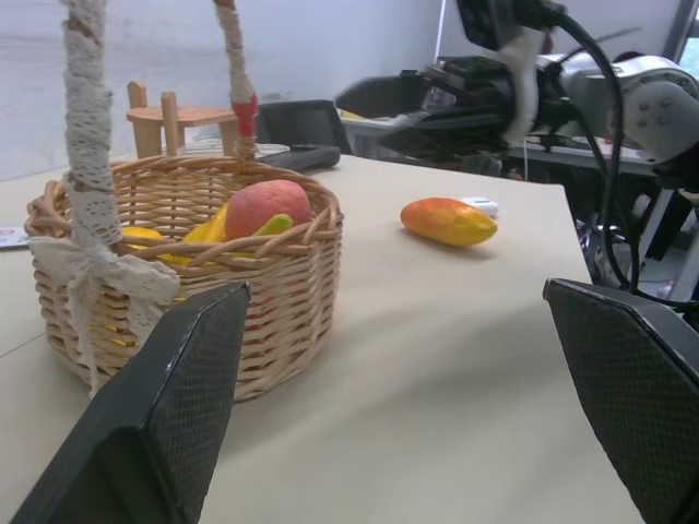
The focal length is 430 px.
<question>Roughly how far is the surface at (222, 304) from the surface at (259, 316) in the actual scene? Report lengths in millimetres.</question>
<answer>approximately 150 mm</answer>
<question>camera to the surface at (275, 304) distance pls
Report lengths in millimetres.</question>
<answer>approximately 236 mm</answer>
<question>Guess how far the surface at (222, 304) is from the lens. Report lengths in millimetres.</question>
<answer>approximately 85 mm</answer>
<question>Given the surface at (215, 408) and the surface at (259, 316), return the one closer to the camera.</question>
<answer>the surface at (215, 408)</answer>
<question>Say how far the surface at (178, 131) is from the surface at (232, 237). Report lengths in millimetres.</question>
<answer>approximately 423 mm</answer>
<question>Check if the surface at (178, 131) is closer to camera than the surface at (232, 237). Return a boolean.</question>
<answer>false</answer>
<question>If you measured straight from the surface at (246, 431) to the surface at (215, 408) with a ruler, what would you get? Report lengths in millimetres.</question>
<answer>approximately 179 mm</answer>
